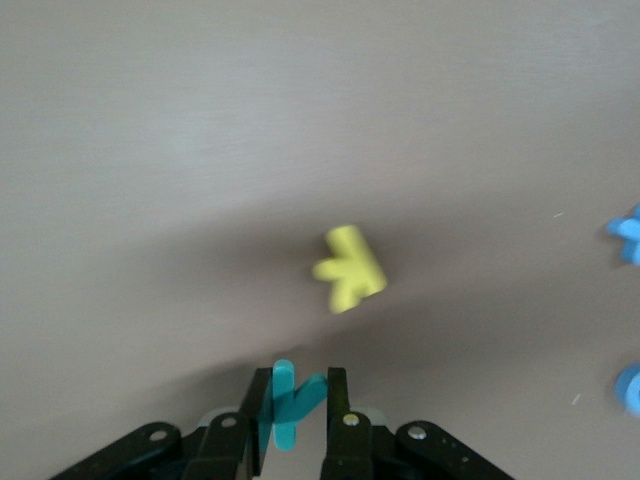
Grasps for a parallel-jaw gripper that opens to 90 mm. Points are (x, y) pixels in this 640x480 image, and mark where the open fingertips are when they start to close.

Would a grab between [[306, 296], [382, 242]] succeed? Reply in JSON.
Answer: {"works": true}

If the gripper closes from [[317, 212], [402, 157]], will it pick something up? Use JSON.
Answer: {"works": false, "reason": "misses"}

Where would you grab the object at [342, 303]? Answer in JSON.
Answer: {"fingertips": [[300, 293], [385, 241]]}

